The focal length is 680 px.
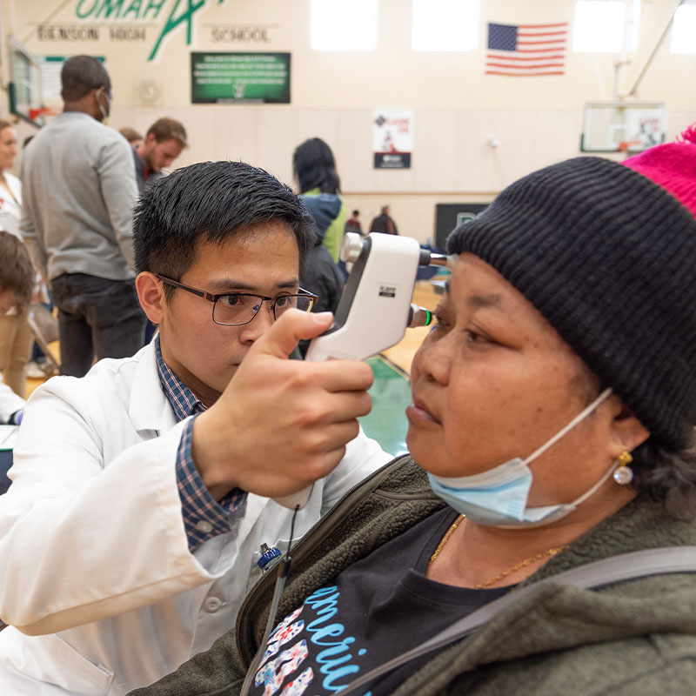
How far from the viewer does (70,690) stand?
1.17 meters

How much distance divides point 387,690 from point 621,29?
12.7 meters

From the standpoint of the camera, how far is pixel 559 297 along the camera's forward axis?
2.57 ft

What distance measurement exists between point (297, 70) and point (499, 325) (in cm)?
1169

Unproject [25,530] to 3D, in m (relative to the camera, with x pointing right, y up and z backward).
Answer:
(-0.41, -0.23, -0.88)

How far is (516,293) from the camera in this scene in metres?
0.82

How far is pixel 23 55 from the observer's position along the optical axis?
8.57 m

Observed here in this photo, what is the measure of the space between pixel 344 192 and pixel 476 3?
372cm

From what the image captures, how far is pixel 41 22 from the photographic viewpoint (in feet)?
36.0

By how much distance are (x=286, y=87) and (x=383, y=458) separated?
11115 mm

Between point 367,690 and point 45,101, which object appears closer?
point 367,690

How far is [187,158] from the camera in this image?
38.7 feet

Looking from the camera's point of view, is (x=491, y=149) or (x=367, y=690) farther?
(x=491, y=149)

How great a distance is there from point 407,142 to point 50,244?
381 inches

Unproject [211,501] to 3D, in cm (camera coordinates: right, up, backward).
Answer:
(-16, -18, -80)

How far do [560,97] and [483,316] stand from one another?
12.2 meters

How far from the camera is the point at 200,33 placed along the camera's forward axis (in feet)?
36.5

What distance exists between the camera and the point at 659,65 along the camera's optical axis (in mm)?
11484

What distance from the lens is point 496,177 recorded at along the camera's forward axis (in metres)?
12.2

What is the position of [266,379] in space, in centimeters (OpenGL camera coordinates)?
(-9, -4, -78)

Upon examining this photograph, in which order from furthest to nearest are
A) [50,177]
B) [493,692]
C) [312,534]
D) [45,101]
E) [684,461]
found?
1. [45,101]
2. [50,177]
3. [312,534]
4. [684,461]
5. [493,692]

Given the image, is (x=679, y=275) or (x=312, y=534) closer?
(x=679, y=275)

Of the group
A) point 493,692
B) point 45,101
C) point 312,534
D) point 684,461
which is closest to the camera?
point 493,692
